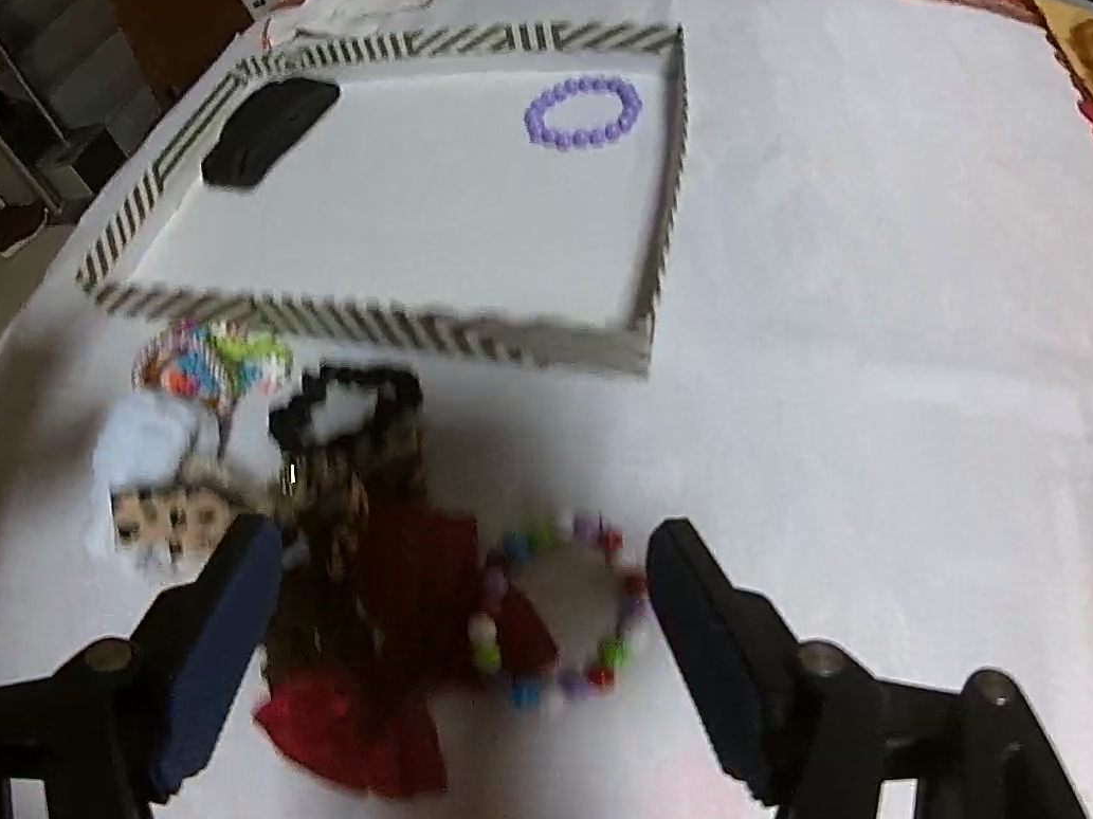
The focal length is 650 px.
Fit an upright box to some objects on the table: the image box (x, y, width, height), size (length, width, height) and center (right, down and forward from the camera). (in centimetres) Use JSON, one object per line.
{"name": "black scrunchie", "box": [269, 365, 154, 95], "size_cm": [6.4, 4.5, 2.5], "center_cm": [-8.5, 0.2, 26.1]}

